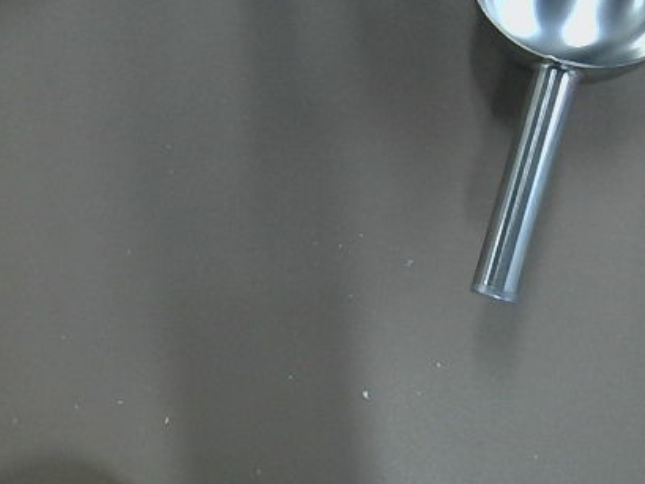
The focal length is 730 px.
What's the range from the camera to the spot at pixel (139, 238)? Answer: 357 millimetres
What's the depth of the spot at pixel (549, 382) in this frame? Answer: 330 millimetres
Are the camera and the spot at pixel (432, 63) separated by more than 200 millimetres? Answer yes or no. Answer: yes
